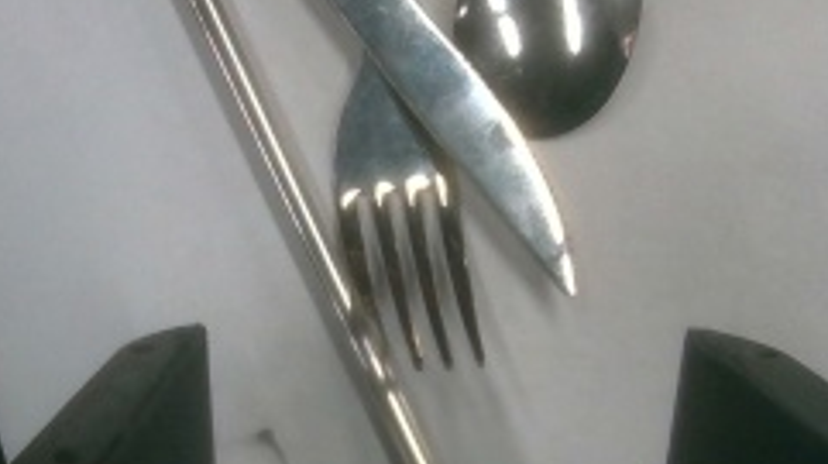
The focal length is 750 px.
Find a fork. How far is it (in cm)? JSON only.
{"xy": [393, 177], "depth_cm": 14.8}
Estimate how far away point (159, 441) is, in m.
0.082
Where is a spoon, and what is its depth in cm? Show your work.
Pixel: (547, 5)
Edges: (455, 24), (637, 24)
Apparent span = 637 - 455 = 182 px
Physical span: about 3.7 cm
Distance = focal length * physical span / apparent span = 750 * 3.7 / 182 = 15.2 cm
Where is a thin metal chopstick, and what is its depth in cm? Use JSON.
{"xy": [386, 403], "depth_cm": 14.3}
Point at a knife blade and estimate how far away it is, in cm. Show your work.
Pixel: (438, 84)
Edges: (410, 109), (470, 64)
Apparent span = sqrt((470 - 410)^2 + (109 - 64)^2) = 75 px
Physical span: about 1.6 cm
Distance = focal length * physical span / apparent span = 750 * 1.6 / 75 = 16.0 cm
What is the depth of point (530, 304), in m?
0.149
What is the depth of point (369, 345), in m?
0.145
